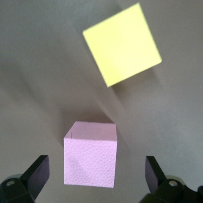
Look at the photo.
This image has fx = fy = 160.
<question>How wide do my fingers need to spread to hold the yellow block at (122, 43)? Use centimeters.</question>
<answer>6.1 centimeters.</answer>
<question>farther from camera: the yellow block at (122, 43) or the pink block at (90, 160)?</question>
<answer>The pink block.</answer>
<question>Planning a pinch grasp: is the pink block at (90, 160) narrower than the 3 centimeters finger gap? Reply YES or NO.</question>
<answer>NO.</answer>
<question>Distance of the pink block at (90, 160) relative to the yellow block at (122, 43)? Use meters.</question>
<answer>0.131 meters.</answer>
